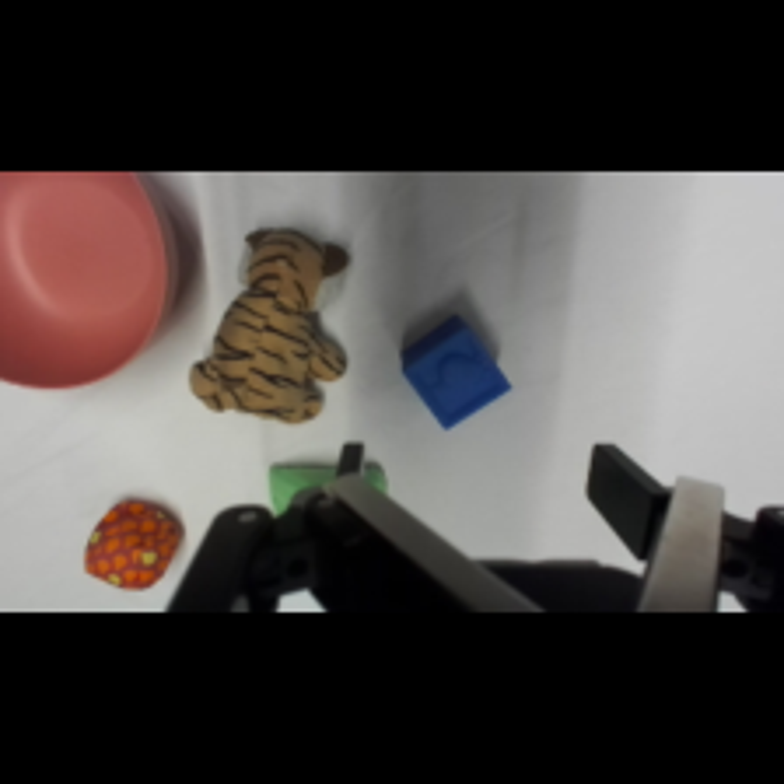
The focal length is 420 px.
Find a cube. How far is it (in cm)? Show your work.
Position in the image: (456, 369)
Opposite edges: (417, 394), (484, 350)
Span in pixels = sqrt((484 - 417)^2 + (394 - 350)^2) = 80 px
Real span ≈ 5.5 cm
Distance = focal length * real span / span in pixels = 420 * 5.5 / 80 = 28.9 cm
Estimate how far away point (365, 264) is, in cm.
31.6
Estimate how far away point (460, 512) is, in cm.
38.2
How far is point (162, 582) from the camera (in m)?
0.396
